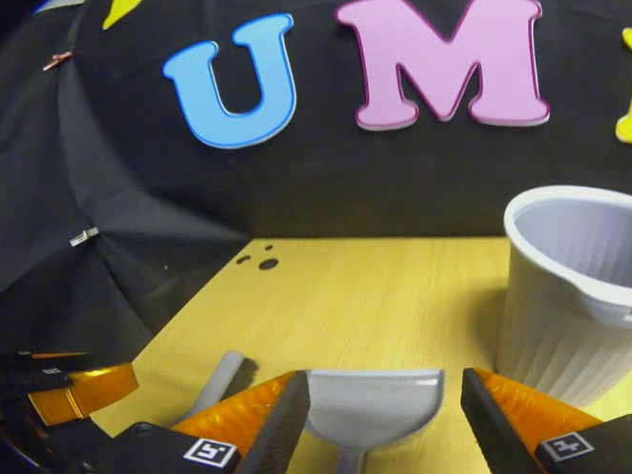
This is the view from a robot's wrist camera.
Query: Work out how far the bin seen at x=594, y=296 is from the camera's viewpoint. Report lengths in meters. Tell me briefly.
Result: Measured from the camera, the bin seen at x=594, y=296 is 0.123 m away.
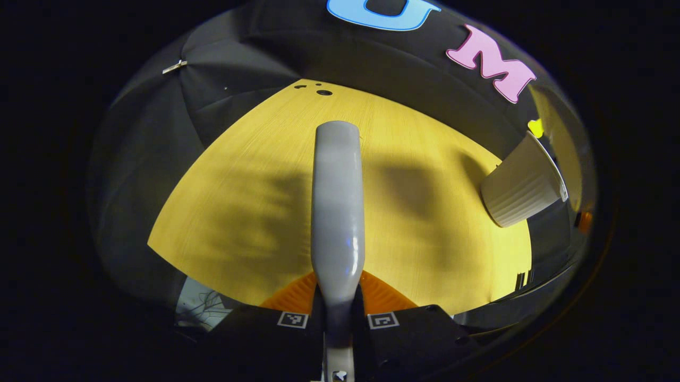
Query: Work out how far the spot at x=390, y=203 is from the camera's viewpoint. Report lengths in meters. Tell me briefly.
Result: Measured from the camera, the spot at x=390, y=203 is 0.286 m away.
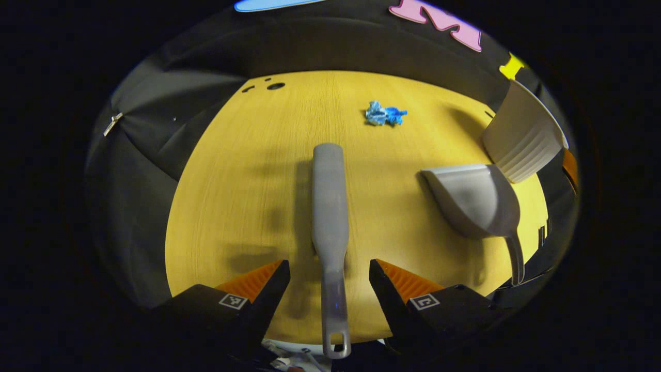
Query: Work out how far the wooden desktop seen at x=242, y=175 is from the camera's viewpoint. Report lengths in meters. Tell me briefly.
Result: Measured from the camera, the wooden desktop seen at x=242, y=175 is 0.225 m away.
